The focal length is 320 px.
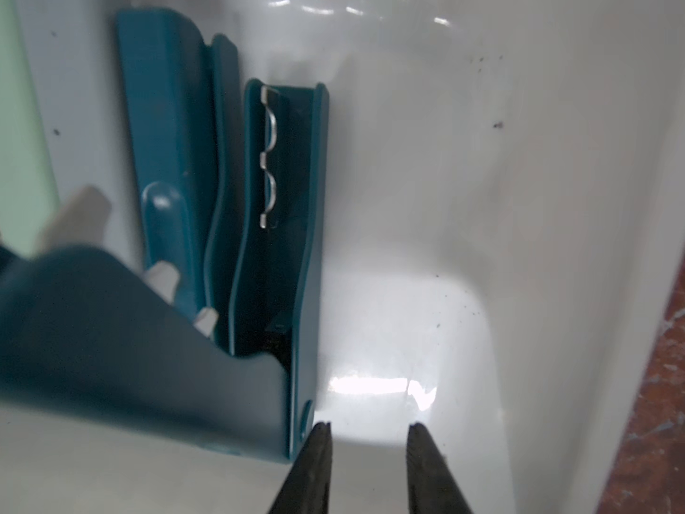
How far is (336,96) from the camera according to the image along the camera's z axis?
0.399 feet

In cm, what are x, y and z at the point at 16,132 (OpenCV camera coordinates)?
(-10.8, -3.9, 11.5)

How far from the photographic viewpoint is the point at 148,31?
0.328 ft

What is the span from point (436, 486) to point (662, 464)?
0.481ft

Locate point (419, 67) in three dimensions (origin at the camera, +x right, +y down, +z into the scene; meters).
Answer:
(0.028, -0.064, 0.113)

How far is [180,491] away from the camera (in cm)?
17.3

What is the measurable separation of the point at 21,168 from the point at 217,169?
2.59 inches

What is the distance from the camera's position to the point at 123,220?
0.381ft

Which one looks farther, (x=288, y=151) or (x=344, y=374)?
(x=344, y=374)

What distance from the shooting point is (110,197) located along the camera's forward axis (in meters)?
0.12

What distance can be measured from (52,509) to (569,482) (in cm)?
22.7

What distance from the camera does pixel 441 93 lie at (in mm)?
114

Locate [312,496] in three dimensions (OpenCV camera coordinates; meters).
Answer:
(-0.006, 0.047, 0.068)

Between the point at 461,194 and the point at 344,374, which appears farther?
the point at 344,374

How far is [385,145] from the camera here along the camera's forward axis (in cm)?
12.2

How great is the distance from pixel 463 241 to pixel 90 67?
13.6cm

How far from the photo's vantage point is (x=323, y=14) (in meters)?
0.12

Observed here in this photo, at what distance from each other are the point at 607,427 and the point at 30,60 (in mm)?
181

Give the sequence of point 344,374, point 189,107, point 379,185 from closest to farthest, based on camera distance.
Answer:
point 189,107 → point 379,185 → point 344,374

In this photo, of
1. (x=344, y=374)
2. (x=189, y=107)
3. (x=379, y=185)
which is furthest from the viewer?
(x=344, y=374)

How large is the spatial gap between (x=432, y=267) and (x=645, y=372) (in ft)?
0.33

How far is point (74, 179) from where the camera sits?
0.12m
